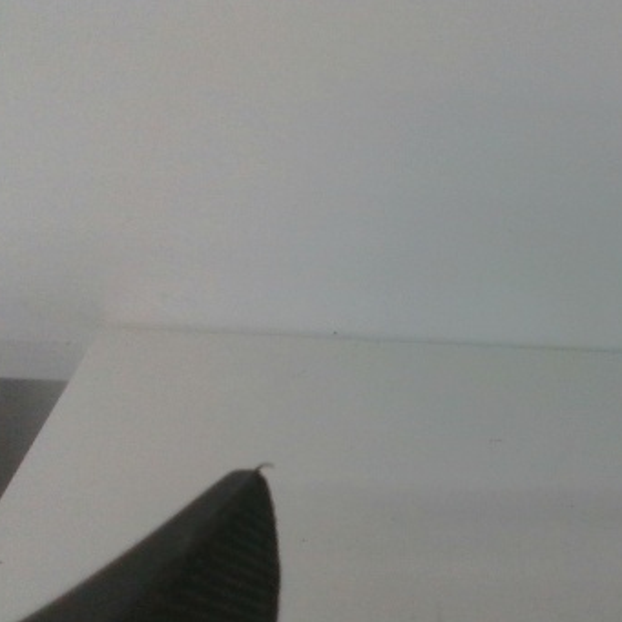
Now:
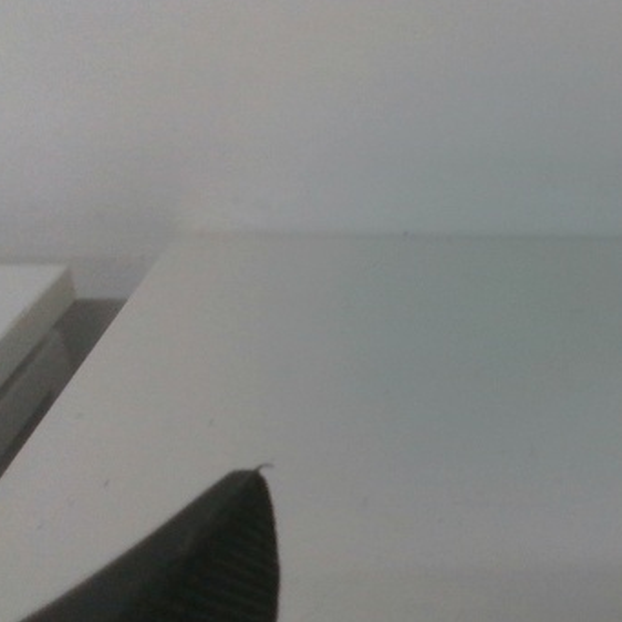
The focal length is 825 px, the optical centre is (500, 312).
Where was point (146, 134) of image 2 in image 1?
[80, 232]
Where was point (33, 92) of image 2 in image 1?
out of view
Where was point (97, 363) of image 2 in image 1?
[22, 491]
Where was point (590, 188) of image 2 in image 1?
[518, 301]
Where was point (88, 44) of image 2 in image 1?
[23, 148]
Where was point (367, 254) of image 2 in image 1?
[299, 355]
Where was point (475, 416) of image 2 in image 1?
[393, 566]
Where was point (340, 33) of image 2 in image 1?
[281, 153]
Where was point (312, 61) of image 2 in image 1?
[252, 175]
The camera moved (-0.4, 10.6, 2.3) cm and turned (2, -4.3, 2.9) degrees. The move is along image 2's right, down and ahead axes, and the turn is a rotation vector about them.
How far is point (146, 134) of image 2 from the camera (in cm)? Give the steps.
In image 1: (80, 232)
Lens distortion: small
Without the rotation = (80, 232) rotated by (-2, 4.3, -2.9) degrees = (153, 282)
Disparity in y = 282 − 134 = 148 px
Pixels from centre = 282 − 312 = -30 px
Depth = (focal length × move down − pixels from centre × move ahead) ÷ disparity = (825 × 10.6 − (-30) × 2.3) ÷ 148 = (8745 − (-69)) ÷ 148 = 8814 ÷ 148 = 59.6 cm
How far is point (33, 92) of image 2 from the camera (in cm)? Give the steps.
In image 1: out of view, so can't triangulate
Depth by eye ≈ 58.0 cm
